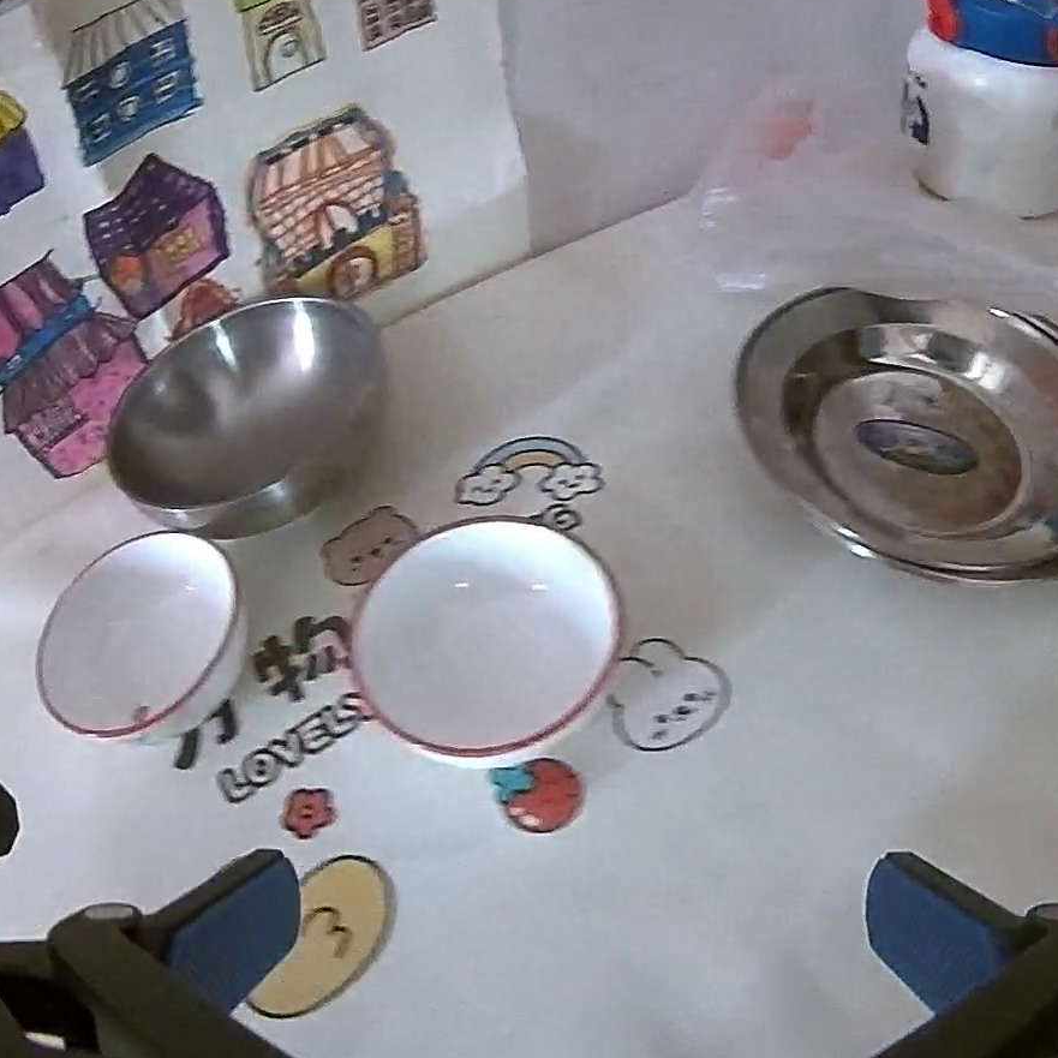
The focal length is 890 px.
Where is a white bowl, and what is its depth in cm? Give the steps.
Location: (489, 641)
Edge pixels: (383, 726), (594, 555)
Size in the image = sqrt((594 - 383)^2 + (726 - 555)^2) = 272 px
Real size ≈ 8.6 cm
Distance from the camera = focal length * real size / size in the image = 890 * 8.6 / 272 = 28.1 cm
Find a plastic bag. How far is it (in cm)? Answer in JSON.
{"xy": [810, 197], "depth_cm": 32.0}
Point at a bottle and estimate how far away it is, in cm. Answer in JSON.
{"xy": [1003, 94], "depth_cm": 35.6}
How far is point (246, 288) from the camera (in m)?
0.36
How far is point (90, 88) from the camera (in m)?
0.25
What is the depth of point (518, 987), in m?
0.25
